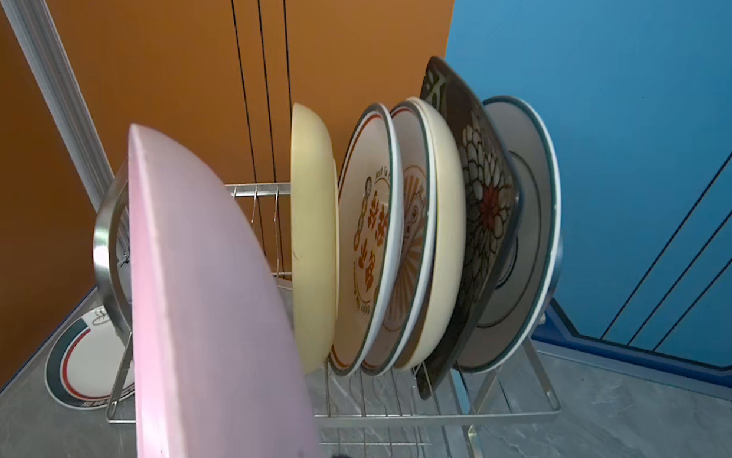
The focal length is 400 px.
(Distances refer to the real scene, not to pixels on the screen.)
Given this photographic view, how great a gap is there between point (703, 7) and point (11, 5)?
2.797 feet

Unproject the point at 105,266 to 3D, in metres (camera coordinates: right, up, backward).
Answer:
(-0.183, -0.025, -0.252)

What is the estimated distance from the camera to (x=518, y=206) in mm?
206

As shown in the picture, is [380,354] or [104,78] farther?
[104,78]

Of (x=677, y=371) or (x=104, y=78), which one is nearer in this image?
(x=104, y=78)

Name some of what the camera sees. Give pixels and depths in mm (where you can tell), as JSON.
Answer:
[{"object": "orange-sunburst plate", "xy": [414, 237], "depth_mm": 250}, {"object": "red-lettered white plate", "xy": [366, 237]}, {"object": "square black floral plate", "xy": [480, 200], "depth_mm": 273}, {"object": "green-rimmed white plate", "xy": [528, 214]}, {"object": "pale yellow round plate", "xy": [312, 237], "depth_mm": 228}]

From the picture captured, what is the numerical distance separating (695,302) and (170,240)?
29.89 inches

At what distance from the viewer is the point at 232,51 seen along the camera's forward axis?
549 mm

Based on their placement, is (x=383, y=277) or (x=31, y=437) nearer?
(x=383, y=277)

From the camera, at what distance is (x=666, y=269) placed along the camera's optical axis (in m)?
0.621

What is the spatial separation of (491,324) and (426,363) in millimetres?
51

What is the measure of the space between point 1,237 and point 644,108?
0.905m

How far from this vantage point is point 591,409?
638 mm

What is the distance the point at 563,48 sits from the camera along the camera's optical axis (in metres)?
0.486

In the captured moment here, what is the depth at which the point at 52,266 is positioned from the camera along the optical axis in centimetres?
65.8

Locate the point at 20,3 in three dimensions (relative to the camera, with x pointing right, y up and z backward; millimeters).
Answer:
(-515, 317, -531)

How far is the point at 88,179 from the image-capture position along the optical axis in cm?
71.1

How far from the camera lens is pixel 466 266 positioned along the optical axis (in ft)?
0.867
